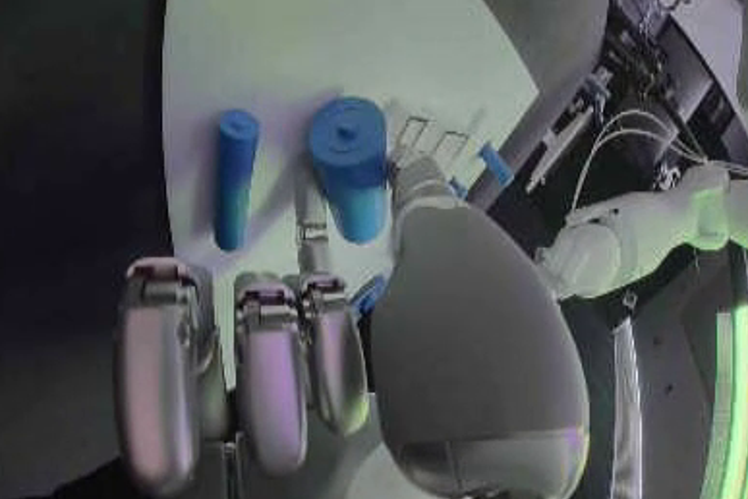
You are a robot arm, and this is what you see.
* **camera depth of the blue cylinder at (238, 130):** 7.6 centimeters
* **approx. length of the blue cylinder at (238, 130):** 4.8 centimeters
